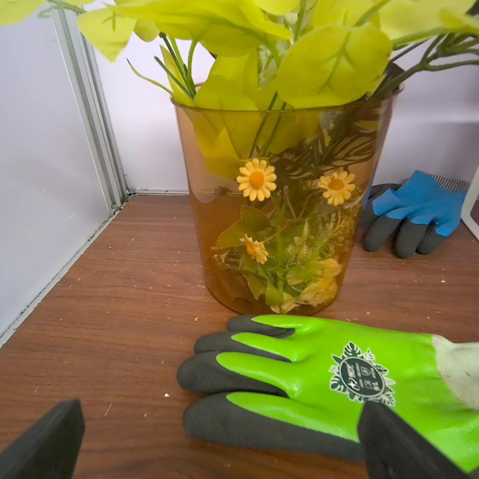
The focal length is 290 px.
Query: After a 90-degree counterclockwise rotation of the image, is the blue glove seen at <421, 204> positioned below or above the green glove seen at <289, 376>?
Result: Above
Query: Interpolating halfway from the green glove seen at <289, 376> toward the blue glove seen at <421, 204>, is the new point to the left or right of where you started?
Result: Right
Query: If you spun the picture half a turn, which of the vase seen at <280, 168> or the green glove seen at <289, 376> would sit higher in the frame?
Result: The green glove
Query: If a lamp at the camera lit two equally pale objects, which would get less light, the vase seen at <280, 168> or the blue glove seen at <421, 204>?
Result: The blue glove
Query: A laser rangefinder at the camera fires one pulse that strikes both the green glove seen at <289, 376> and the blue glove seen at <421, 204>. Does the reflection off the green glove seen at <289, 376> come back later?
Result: No
